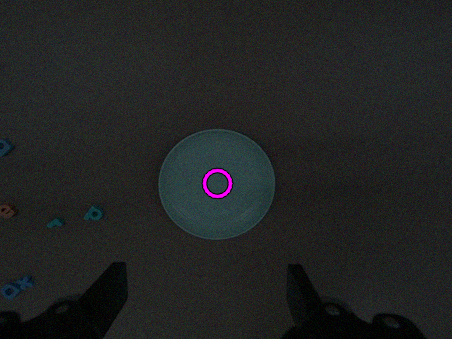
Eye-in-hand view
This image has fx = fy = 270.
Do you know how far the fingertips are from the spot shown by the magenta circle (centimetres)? 32.9 cm
